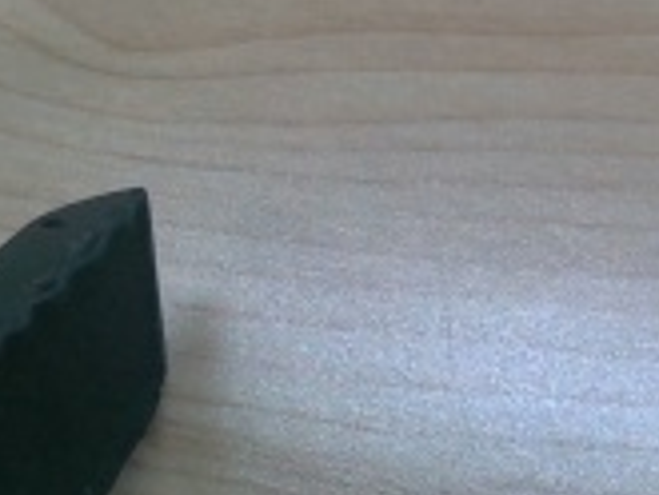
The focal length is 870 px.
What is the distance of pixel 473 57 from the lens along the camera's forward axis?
0.397 ft

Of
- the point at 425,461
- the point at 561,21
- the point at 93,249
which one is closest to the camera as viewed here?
the point at 93,249

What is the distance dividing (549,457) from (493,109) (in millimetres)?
47

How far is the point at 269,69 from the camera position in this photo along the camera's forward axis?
0.12 metres

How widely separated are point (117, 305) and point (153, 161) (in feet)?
0.13

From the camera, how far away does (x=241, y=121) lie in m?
0.12

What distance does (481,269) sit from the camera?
109 mm

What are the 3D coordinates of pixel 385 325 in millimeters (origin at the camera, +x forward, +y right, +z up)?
(107, 7, -9)

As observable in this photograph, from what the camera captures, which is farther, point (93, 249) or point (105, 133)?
point (105, 133)

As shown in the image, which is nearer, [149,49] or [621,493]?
[621,493]

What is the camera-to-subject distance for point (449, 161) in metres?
0.12

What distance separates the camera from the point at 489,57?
0.12m

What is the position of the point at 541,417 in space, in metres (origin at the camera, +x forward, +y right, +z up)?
(0.100, 0.025, -0.020)

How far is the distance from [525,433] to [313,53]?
0.198 feet

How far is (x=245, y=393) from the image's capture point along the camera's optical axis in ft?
0.35

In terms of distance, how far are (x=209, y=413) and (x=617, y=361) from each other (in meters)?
0.05

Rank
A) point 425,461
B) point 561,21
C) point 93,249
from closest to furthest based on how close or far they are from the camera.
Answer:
point 93,249 → point 425,461 → point 561,21

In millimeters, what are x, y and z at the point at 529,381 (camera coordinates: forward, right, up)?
(102, 24, -16)

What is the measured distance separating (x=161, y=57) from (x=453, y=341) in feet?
0.19

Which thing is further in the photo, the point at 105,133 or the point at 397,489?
the point at 105,133

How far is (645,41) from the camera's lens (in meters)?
0.12

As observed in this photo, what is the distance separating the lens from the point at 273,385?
0.348ft
